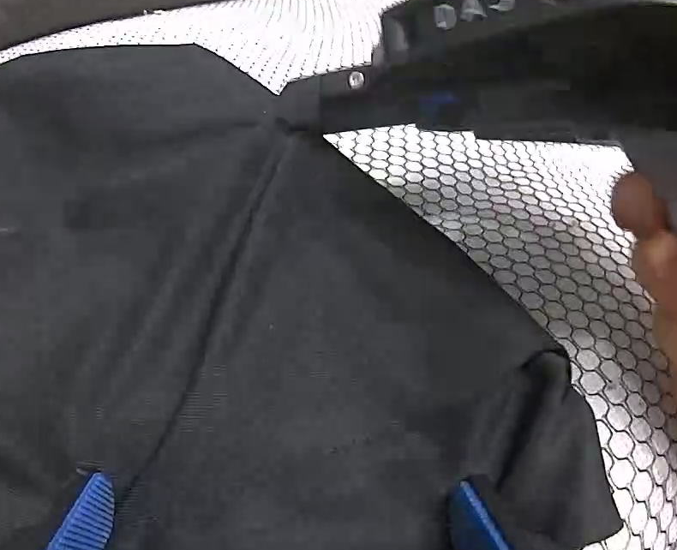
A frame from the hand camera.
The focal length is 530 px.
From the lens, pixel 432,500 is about 11.9 cm away.
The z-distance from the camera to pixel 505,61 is 12.3 cm.
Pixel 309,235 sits 17.6 cm from the camera.
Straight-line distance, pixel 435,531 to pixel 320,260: 9.1 cm.
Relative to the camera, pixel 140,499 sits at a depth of 10.8 cm.
